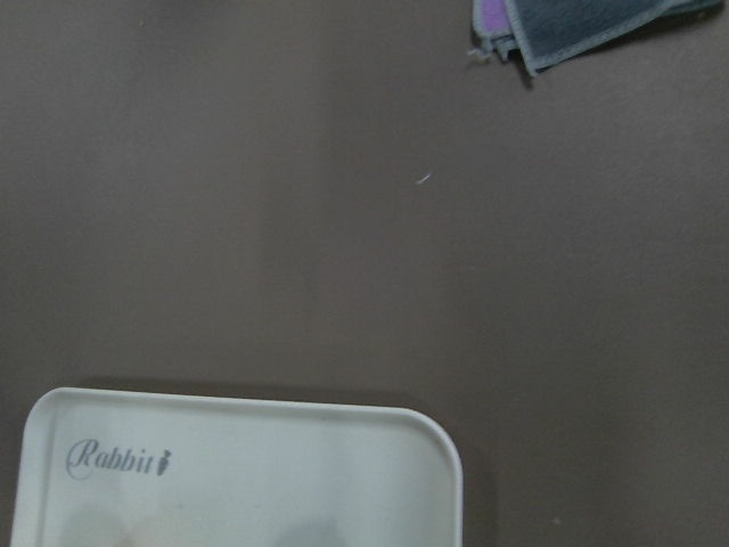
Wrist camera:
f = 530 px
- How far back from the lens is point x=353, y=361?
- 12.4 in
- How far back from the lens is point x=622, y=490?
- 10.4 in
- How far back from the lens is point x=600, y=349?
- 10.8 in
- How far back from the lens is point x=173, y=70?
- 15.2 in
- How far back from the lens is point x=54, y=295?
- 15.3 in
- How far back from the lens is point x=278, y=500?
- 12.3 in
